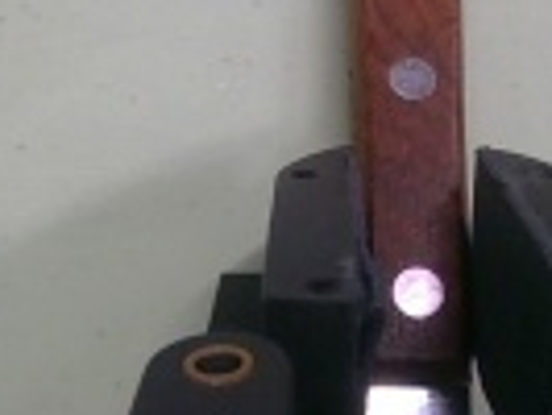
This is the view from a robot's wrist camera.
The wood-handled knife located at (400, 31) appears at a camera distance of 10 cm.
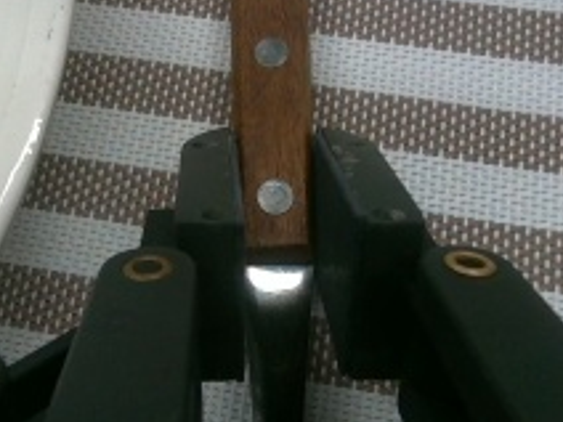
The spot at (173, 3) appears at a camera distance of 12 cm.
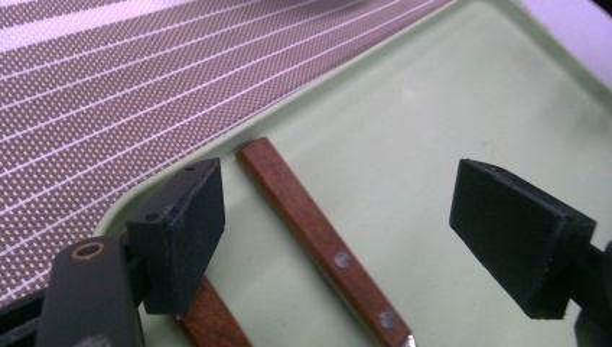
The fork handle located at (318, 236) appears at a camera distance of 13 cm.
